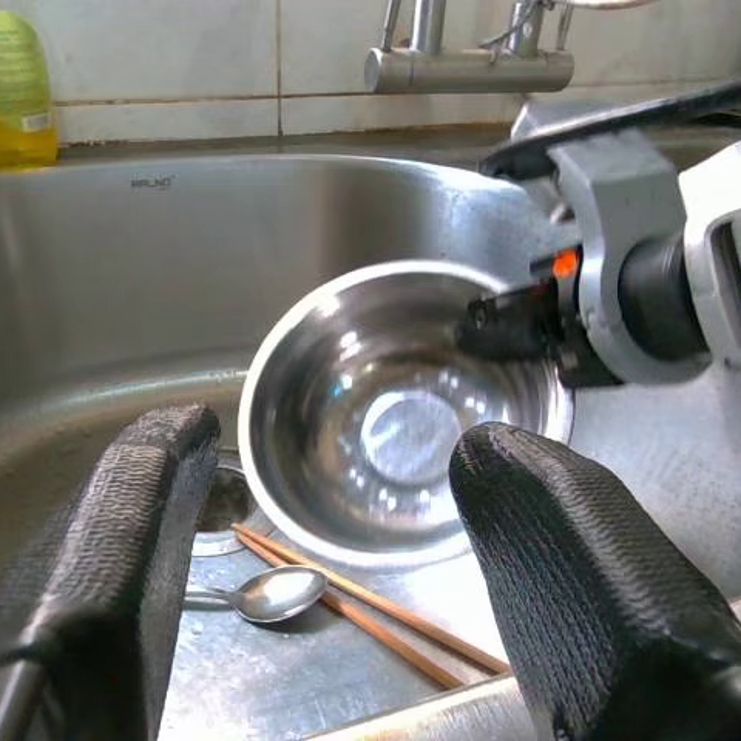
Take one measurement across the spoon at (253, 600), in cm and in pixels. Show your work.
True span ≈ 7.5 cm
Opposite edges: (200, 611), (327, 585)
Span in pixels = √((327 - 200)² + (611 - 585)²) = 130 px
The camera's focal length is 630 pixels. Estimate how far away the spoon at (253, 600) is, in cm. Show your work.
Depth = focal length · true span / span in pixels = 630 · 7.5 / 130 = 36.3 cm
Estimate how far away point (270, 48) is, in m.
0.502
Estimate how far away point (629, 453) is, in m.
0.324
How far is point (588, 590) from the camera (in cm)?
6.4
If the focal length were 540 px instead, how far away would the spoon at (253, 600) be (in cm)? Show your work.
Depth = focal length · true span / span in pixels = 540 · 7.5 / 130 = 31.2 cm
